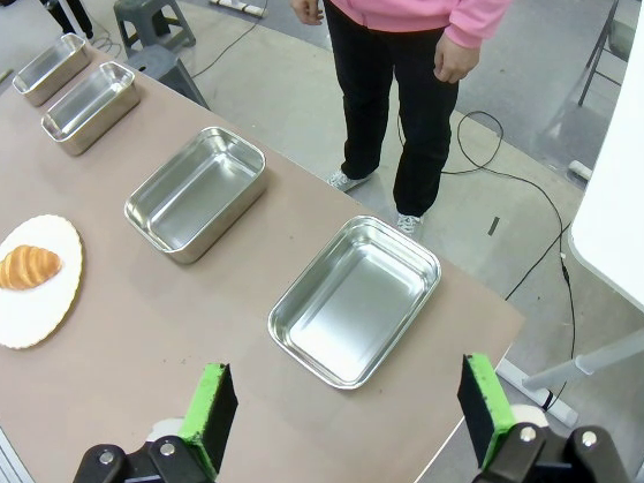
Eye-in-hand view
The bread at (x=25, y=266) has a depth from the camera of 50.8 centimeters.
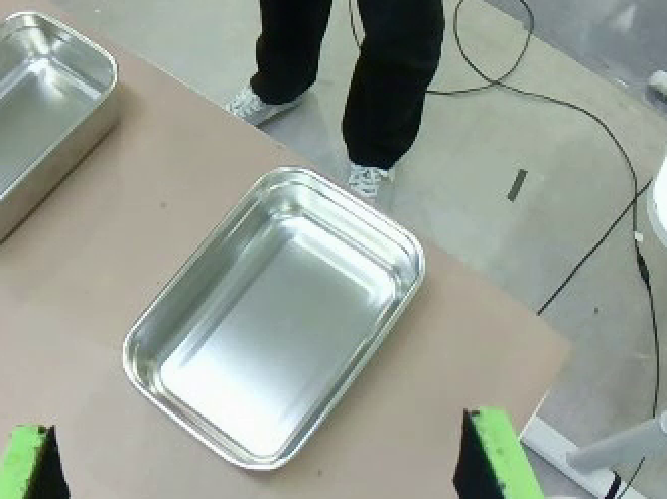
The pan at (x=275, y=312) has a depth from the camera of 50.0 centimeters.
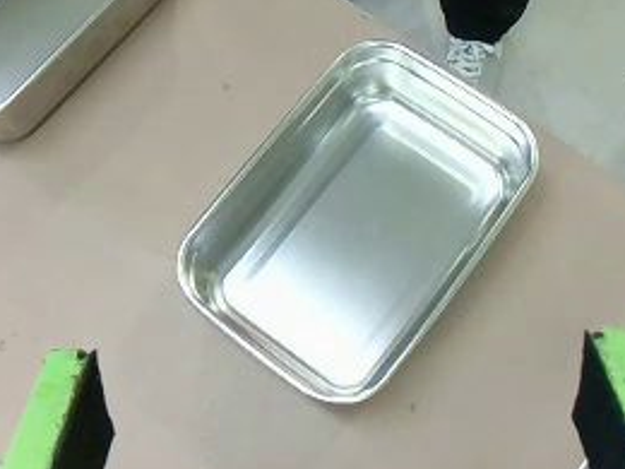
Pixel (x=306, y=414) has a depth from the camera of 47.0 centimeters.
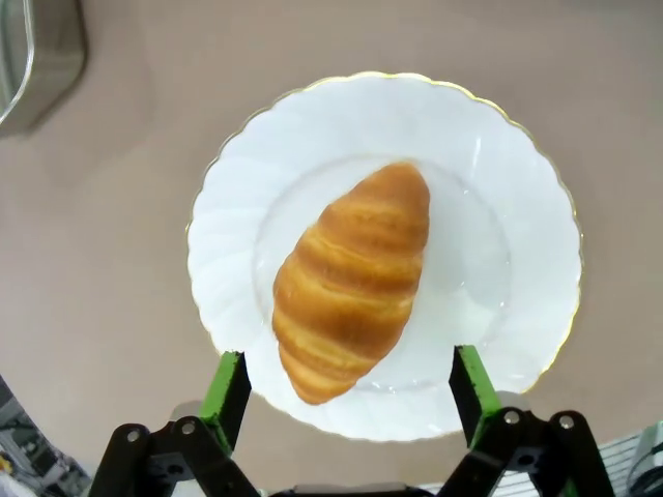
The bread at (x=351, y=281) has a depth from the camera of 16.2 centimeters.
